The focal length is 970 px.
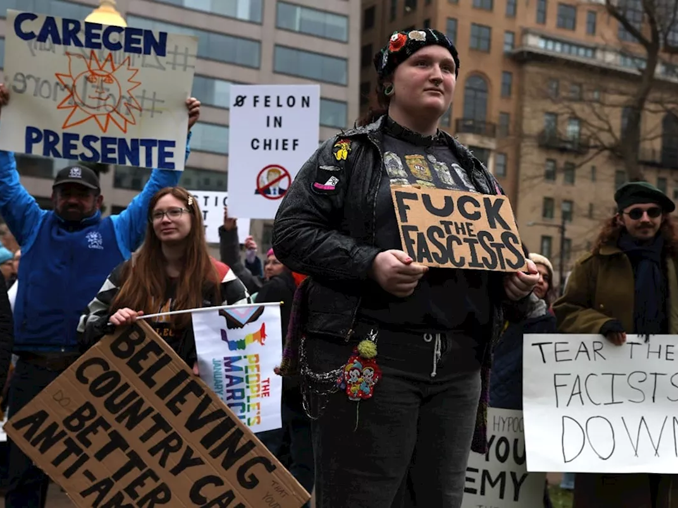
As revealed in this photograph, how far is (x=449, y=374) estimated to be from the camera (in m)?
2.93

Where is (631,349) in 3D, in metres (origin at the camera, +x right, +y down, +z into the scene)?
(1.50, 0.49, 4.97)

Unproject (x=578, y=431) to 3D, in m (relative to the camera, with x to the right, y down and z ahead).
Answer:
(1.22, 0.90, 4.92)

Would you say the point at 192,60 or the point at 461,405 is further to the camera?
the point at 192,60

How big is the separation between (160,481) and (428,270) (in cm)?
140

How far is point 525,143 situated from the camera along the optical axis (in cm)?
4846

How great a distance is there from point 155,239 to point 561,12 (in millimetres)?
64874

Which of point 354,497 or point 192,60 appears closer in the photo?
point 354,497

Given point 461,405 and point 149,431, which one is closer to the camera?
point 461,405

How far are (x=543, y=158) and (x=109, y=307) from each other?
5765 centimetres

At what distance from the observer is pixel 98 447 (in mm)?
3650

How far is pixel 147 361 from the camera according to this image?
376cm

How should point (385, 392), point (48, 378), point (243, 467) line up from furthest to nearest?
1. point (48, 378)
2. point (243, 467)
3. point (385, 392)

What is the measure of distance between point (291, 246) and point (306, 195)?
0.17m

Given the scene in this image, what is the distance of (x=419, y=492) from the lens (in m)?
2.99

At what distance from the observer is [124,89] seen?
207 inches

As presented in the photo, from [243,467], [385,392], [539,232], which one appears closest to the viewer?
[385,392]

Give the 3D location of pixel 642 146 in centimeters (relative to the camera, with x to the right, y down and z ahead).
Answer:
(2074, -732, 6597)

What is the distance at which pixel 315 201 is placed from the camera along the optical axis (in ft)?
9.77

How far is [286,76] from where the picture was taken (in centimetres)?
4969

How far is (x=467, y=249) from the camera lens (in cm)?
291

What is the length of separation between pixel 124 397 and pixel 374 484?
1265 millimetres

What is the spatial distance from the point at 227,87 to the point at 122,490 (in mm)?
46609
